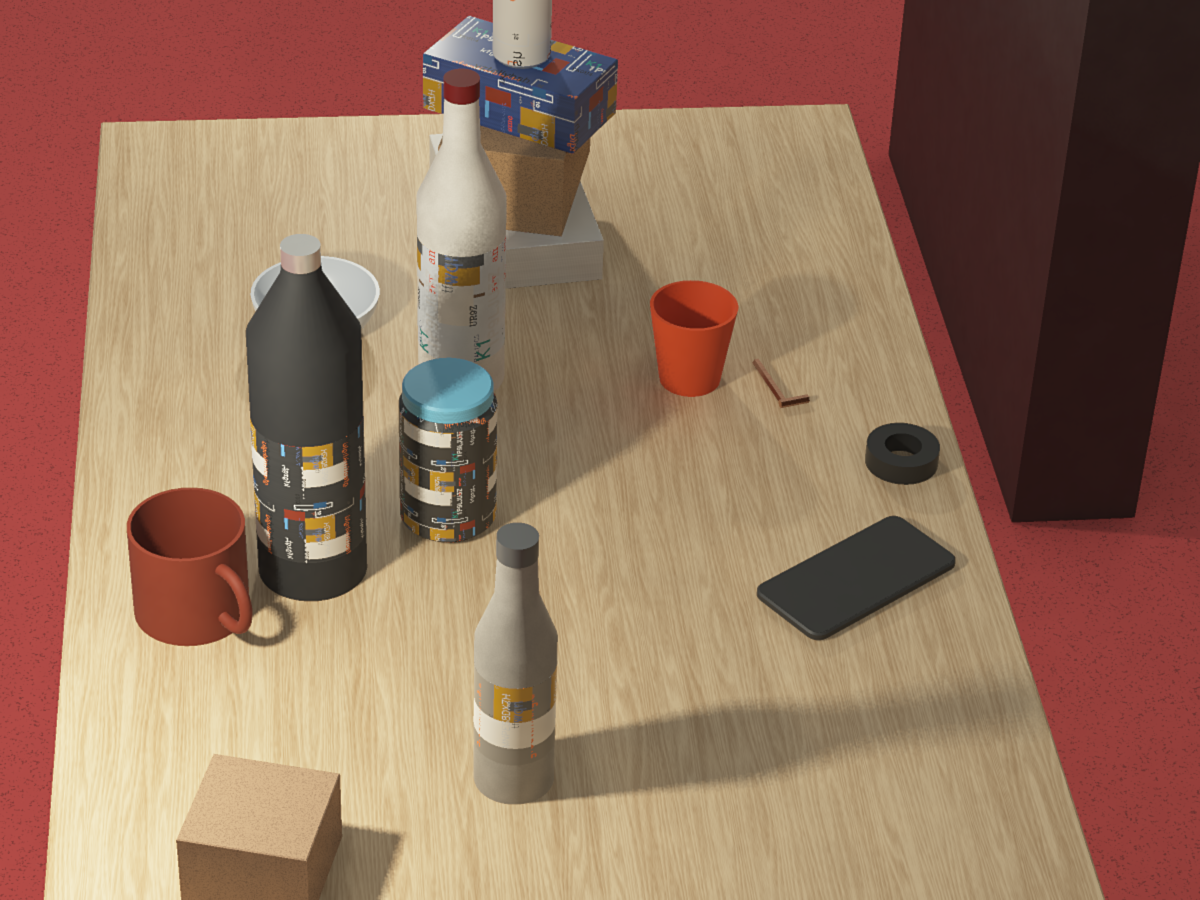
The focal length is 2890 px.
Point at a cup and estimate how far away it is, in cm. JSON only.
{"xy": [692, 335], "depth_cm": 248.7}
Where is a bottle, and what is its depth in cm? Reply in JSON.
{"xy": [515, 677], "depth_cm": 205.5}
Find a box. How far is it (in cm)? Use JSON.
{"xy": [529, 95], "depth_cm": 260.1}
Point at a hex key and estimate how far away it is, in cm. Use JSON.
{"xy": [777, 391], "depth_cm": 253.9}
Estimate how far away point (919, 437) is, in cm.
247.2
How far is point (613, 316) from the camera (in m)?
2.635
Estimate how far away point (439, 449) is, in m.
2.305
